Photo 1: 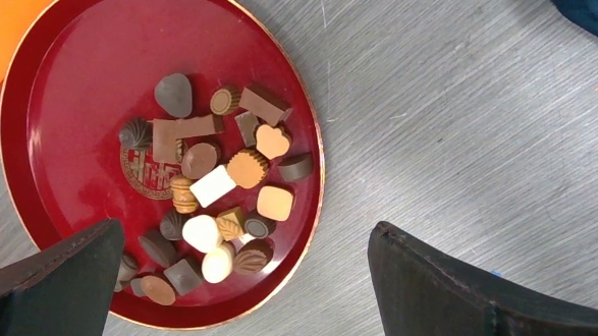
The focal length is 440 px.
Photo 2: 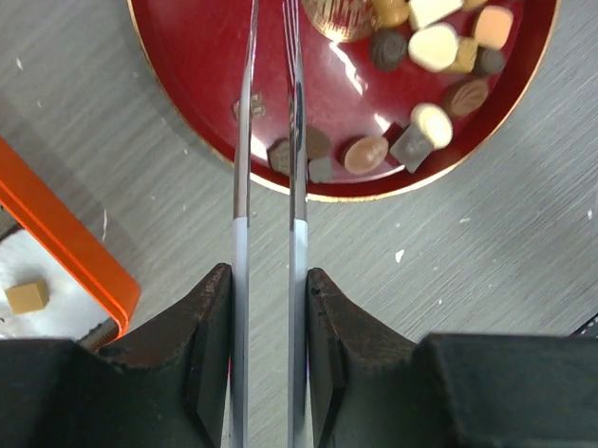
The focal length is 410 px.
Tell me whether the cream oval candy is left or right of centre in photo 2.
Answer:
right
